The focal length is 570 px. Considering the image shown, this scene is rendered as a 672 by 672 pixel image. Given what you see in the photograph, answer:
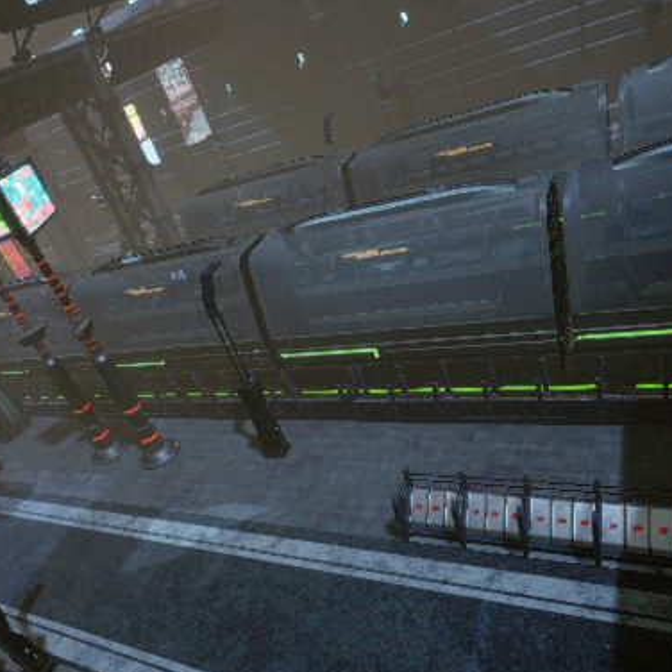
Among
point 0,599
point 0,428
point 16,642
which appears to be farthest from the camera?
point 0,428

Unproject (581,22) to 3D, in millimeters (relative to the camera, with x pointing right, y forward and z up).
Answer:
(12055, 32556, 15486)

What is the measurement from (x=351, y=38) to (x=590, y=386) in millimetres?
27942

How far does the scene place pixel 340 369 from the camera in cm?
1764

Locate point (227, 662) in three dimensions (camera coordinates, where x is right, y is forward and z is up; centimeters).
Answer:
(-219, 1080, -666)

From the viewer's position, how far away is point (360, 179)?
72.9ft

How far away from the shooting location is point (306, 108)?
128ft

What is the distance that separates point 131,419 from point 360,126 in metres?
27.7

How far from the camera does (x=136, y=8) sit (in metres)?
39.9

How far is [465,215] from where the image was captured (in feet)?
75.9

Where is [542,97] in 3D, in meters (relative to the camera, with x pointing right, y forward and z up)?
(6.10, 19.22, 7.08)

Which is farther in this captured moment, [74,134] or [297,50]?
[297,50]

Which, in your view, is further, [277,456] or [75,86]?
[75,86]

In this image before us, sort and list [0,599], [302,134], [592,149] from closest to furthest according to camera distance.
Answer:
[0,599], [592,149], [302,134]

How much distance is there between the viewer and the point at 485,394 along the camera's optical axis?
14.4 meters

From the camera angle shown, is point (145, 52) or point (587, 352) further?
point (145, 52)

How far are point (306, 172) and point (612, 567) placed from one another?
1397 inches

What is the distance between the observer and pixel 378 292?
61.5ft

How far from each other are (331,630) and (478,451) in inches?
221

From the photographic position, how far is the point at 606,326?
14.1 meters

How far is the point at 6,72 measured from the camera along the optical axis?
23671 millimetres

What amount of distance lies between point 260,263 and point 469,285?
6.17 meters

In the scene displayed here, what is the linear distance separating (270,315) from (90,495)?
26.9 ft
